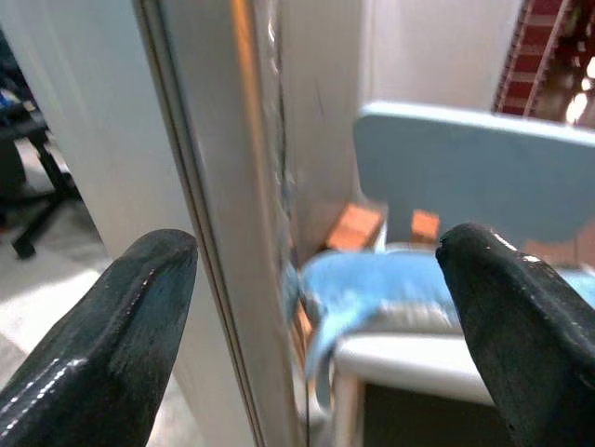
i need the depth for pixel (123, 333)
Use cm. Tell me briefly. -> Pixel (123, 333) has a depth from the camera of 6.2 cm.
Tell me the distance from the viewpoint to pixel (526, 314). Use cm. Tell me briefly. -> The z-distance from the camera to pixel (526, 314) is 6.7 cm.
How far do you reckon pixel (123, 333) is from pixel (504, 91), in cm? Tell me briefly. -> The 3D distance between pixel (123, 333) and pixel (504, 91) comes to 86.4 cm.
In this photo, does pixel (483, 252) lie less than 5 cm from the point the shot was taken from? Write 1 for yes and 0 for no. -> 0
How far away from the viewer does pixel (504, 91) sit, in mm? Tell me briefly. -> Pixel (504, 91) sits 749 mm from the camera.
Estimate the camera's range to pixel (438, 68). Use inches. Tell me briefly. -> Pixel (438, 68) lies at roughly 31.6 in from the camera.
